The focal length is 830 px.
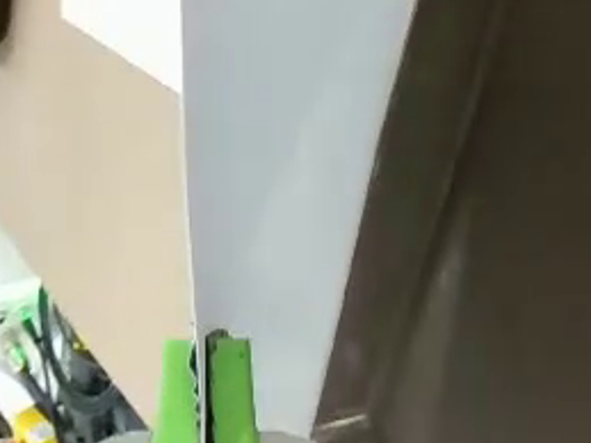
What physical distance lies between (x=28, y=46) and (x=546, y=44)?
46.1 cm

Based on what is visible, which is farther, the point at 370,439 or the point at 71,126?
the point at 71,126

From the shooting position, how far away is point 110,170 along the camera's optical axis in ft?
1.770

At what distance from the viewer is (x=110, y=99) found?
52.5 cm

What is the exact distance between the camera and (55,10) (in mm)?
569

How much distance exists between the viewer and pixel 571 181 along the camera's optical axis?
0.275 m

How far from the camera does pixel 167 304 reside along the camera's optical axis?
0.509m

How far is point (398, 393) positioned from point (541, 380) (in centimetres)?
7.8

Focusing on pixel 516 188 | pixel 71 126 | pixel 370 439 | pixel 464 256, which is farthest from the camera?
pixel 71 126

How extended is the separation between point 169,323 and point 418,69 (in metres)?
0.273

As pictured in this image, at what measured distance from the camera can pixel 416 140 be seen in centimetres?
31.1

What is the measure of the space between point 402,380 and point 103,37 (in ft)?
1.001

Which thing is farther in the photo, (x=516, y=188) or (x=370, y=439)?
(x=370, y=439)

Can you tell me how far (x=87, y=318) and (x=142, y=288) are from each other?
0.318ft

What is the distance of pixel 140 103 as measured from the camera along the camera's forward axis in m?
0.499

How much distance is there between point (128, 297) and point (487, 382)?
0.972 feet

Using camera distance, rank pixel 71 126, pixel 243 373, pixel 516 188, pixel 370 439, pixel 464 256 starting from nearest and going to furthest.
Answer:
pixel 243 373, pixel 516 188, pixel 464 256, pixel 370 439, pixel 71 126

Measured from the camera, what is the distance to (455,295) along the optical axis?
1.066ft

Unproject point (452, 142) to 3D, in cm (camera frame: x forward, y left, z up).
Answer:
(31.1, -6.1, 2.9)

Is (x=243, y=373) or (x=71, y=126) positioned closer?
(x=243, y=373)

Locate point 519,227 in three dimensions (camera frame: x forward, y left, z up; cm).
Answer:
(29.6, -8.2, -0.3)

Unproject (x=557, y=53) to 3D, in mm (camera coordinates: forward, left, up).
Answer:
(271, -91, 56)

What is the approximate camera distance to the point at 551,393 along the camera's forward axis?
0.964ft
